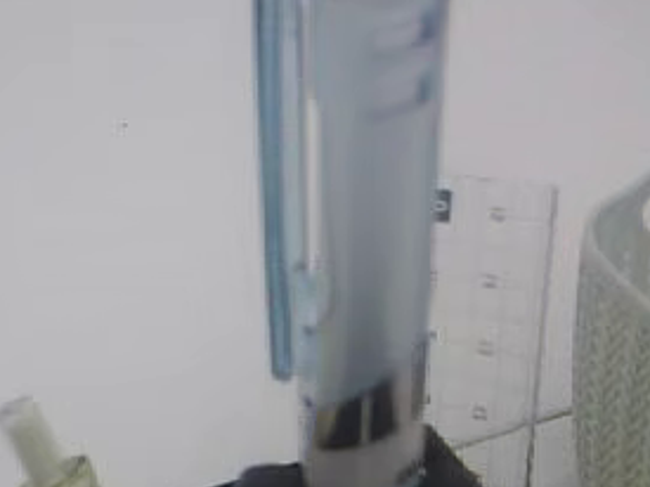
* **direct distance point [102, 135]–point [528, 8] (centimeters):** 31.2
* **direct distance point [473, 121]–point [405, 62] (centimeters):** 48.3
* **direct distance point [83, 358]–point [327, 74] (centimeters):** 31.0
